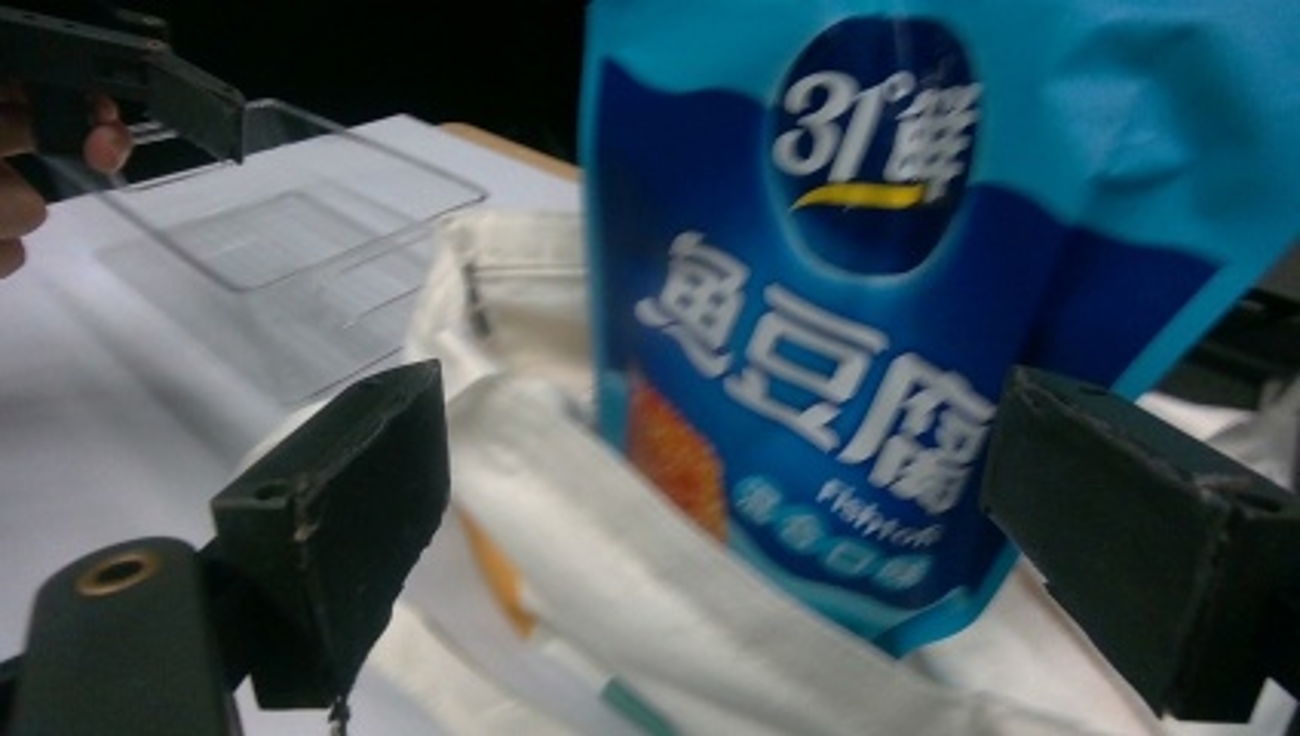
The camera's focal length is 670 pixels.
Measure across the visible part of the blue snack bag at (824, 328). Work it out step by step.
True span ≈ 18.2 cm
Endpoints: (593, 328), (1206, 328)
Span in pixels = 1206 − 593 = 613 px
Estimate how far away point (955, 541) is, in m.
0.17
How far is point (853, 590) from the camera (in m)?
0.19
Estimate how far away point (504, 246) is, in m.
0.31
